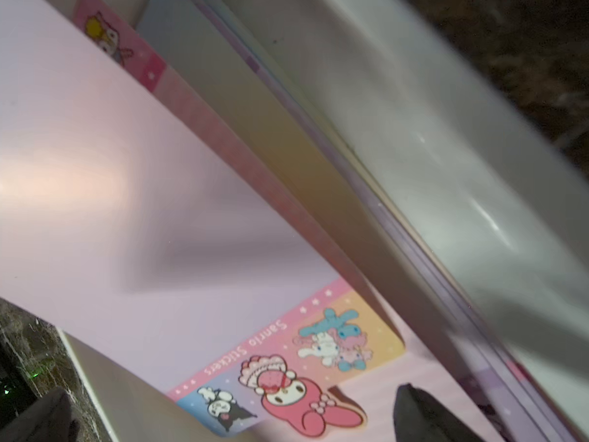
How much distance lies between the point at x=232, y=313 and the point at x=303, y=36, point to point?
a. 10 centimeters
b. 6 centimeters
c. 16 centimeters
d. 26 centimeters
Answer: a.
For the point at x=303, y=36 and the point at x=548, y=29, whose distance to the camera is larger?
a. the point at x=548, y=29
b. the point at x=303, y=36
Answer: b.
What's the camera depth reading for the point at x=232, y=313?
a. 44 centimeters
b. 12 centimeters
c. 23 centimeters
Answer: b.
